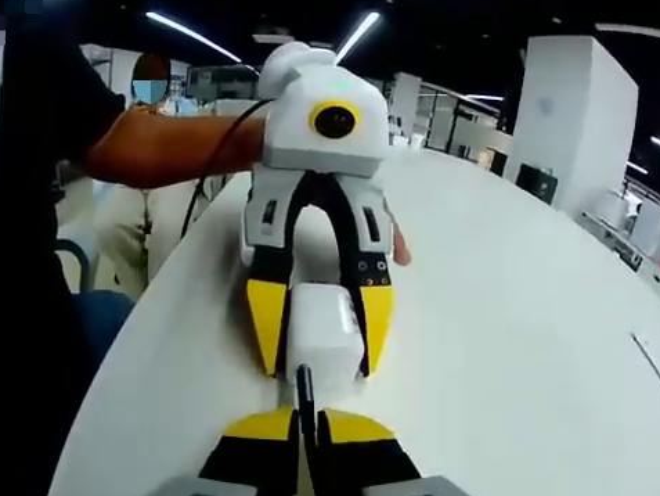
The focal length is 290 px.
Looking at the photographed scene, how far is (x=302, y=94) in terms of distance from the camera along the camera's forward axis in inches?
6.24

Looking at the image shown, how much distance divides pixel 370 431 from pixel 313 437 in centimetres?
3.0

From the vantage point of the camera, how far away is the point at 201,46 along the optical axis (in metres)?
4.584

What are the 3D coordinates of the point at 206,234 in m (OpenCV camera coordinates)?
(-0.123, -0.016, 0.279)

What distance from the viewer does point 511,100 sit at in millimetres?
2715

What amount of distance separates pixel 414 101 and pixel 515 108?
12.236ft

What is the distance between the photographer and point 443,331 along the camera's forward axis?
200 mm

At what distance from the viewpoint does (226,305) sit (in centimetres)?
19.0

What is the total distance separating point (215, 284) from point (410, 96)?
6.986 meters

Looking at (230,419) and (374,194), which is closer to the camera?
(230,419)

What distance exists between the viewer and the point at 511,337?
20.4 centimetres

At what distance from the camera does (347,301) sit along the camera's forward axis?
0.527 ft

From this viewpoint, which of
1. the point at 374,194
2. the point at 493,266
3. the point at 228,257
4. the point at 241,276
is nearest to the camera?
the point at 374,194

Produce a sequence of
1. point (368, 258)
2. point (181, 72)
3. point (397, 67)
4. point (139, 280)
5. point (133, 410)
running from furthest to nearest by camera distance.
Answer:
point (397, 67) > point (181, 72) > point (139, 280) > point (368, 258) > point (133, 410)

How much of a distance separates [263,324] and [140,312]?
0.318 ft

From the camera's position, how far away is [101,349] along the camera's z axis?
0.819 ft

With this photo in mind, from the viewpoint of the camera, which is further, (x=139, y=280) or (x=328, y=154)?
(x=139, y=280)

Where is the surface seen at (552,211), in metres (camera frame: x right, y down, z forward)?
(0.891, -0.179, 0.925)

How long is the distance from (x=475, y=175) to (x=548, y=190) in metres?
1.724

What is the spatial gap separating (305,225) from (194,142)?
0.503ft

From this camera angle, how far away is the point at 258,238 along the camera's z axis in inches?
6.53

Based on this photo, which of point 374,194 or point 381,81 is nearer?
point 374,194

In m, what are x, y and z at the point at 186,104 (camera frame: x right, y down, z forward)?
(-0.729, -0.786, 1.290)
